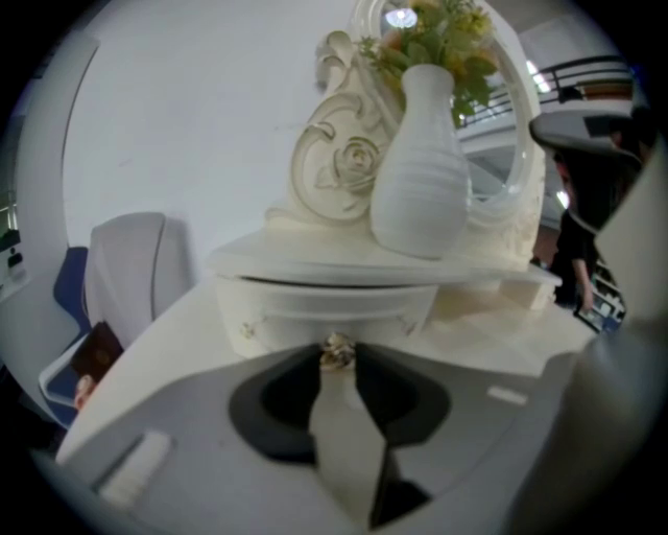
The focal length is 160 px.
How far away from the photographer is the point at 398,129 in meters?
0.16

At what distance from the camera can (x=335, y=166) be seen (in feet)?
0.58

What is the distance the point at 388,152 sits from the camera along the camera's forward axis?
0.13 meters

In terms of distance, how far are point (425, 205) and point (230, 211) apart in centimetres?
28.0

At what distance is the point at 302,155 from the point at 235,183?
5.08 inches

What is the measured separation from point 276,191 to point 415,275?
0.765 ft

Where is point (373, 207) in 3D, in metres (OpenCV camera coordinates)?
(0.038, -0.060, 0.150)

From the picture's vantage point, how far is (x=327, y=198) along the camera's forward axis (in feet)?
0.65

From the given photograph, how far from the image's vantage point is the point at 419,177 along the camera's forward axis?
0.11 m

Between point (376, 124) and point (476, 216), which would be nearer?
point (376, 124)

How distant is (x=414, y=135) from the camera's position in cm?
10.3

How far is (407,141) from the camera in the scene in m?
0.11

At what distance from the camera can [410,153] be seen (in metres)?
0.10

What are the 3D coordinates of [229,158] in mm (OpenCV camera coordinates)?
(-174, -180, 198)

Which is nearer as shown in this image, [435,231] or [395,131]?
[435,231]

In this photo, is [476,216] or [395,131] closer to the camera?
[395,131]

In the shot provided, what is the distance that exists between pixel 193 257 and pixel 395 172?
361mm

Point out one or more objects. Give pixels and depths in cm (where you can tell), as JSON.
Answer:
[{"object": "small golden knob", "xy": [336, 350], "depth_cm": 9.9}, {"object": "small drawer", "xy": [329, 308]}]
